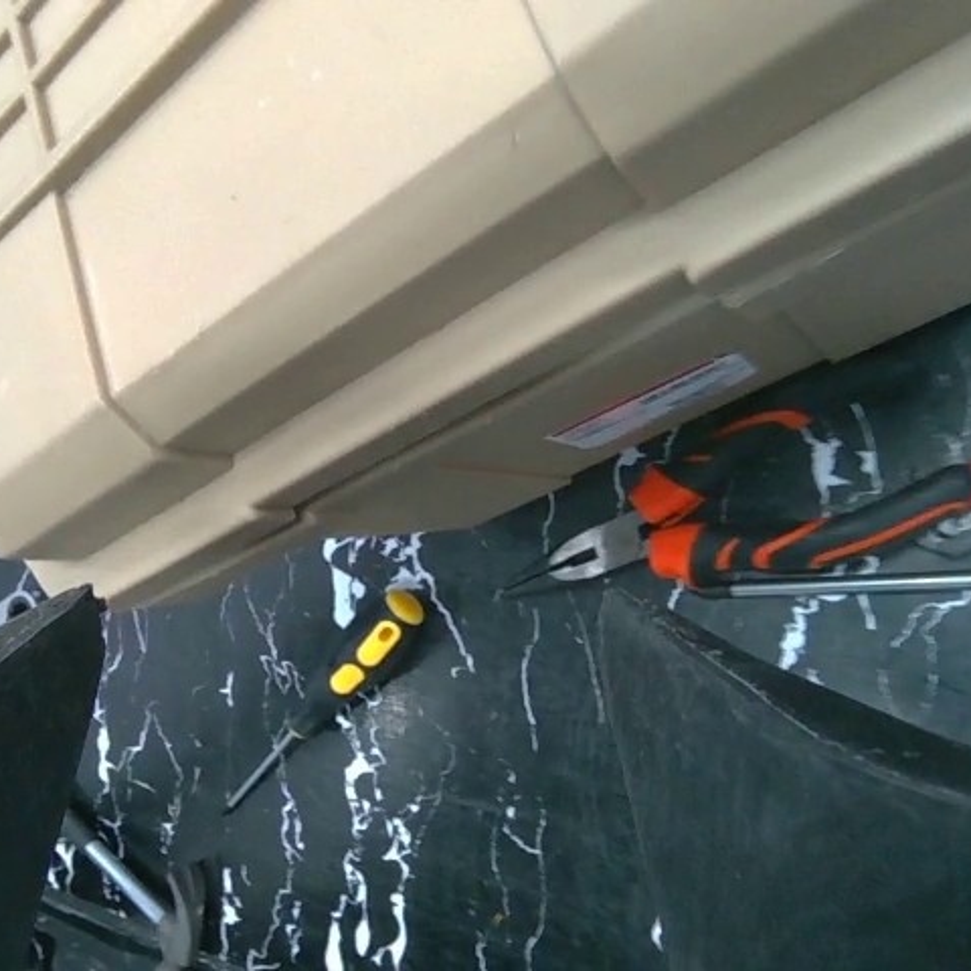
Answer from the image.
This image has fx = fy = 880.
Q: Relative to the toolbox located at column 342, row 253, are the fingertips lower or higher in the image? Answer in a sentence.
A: The fingertips are lower in the image.
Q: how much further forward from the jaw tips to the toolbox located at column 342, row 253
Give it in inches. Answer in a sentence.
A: Ignoring sideways offset, the toolbox located at column 342, row 253 is ahead of the fingertips along the tool axis by 1.3 inches.
